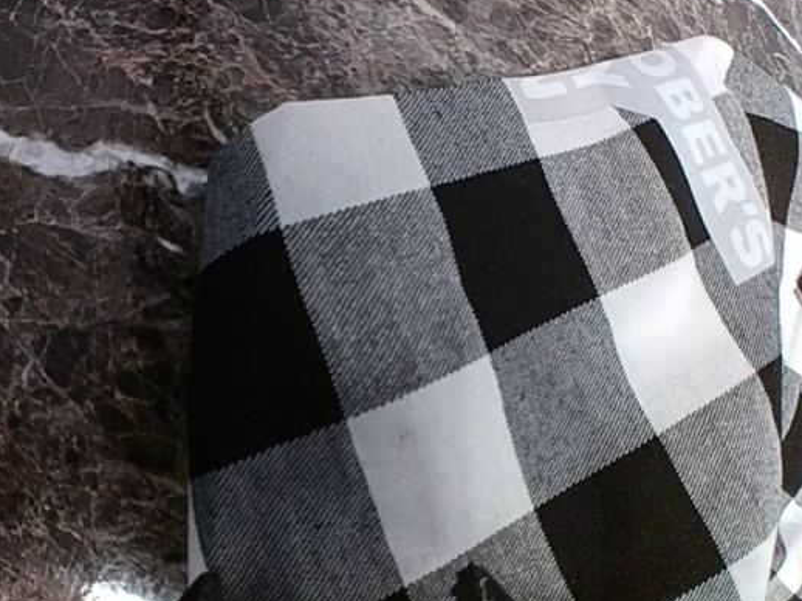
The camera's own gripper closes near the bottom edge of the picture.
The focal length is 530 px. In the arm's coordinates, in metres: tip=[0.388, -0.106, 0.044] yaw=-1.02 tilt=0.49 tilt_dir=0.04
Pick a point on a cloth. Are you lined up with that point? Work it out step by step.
Cloth: pixel (514, 319)
Where the gripper would land: (343, 594)
Error right in the picture ≈ 0.044 m
Error up in the picture ≈ 0.052 m
Picture right, in the arm's axes = (cos(yaw), sin(yaw)) = (cos(-1.02), sin(-1.02)) = (0.523, -0.852)
Picture up, in the arm's axes = (-sin(yaw), cos(yaw)) = (0.852, 0.523)
Move = error right * picture right + error up * picture up = 0.044 * (0.523, -0.852) + 0.052 * (0.852, 0.523) = (0.067, -0.010) m
New position = tip + move = (0.388, -0.106) + (0.067, -0.010) = (0.455, -0.116) m
Length of the move = sqrt(0.067^2 + (-0.010)^2) = 0.068 m
Lined up (within 0.02 m)? 0.068 >= 0.02, so no
